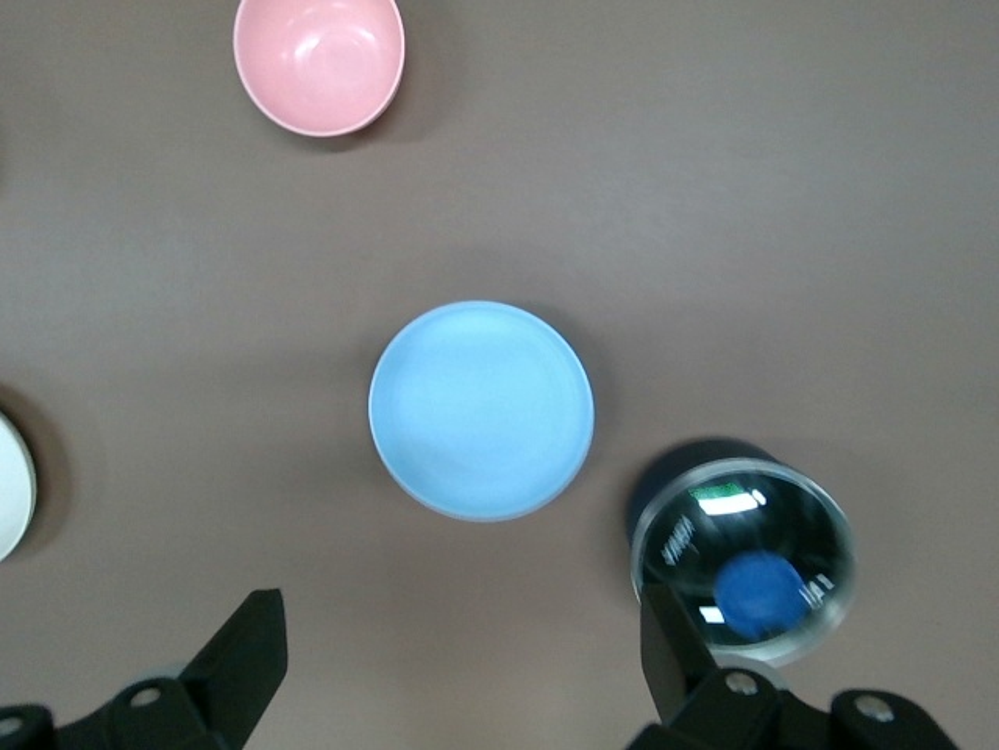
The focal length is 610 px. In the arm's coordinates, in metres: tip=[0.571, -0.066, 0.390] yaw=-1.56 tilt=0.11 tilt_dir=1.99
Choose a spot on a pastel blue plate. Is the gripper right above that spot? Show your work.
Pastel blue plate: at (479, 402)
Where the gripper would land: (529, 376)
Gap right in the image ≈ -0.045 m
Gap up in the image ≈ -0.025 m
Image right, in the arm's axes = (cos(yaw), sin(yaw)) = (cos(-1.56), sin(-1.56)) = (0.011, -1.000)
Image up, in the arm's axes = (-sin(yaw), cos(yaw)) = (1.000, 0.011)
Move = gap right · image right + gap up · image up = -0.045 · (0.011, -1.000) + (-0.025) · (1.000, 0.011) = (-0.025, 0.045) m
New position = tip + move = (0.571, -0.066) + (-0.025, 0.045) = (0.546, -0.021) m
Length of the move = √((-0.025)² + 0.045²) = 0.051 m
Lined up (within 0.02 m)? 0.051 ≥ 0.02, so no
